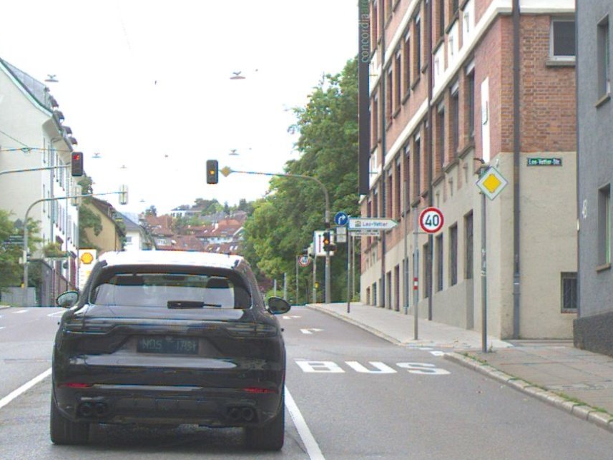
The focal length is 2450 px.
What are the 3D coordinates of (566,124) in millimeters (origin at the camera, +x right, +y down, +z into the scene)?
(5626, -2279, 53298)

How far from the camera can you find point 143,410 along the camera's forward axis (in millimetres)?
19476

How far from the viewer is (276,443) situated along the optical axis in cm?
2005

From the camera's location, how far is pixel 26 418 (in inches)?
952

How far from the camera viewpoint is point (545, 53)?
53.4 meters

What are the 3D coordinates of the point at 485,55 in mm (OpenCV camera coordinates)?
(4478, -4348, 61747)

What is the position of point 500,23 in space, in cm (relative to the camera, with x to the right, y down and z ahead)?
(459, -487, 5847)

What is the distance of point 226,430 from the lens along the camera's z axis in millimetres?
19755

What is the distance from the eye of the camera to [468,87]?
6601 centimetres

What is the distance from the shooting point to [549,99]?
5334cm

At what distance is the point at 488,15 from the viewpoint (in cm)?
6022

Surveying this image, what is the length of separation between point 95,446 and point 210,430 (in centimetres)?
109

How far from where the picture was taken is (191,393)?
63.7ft
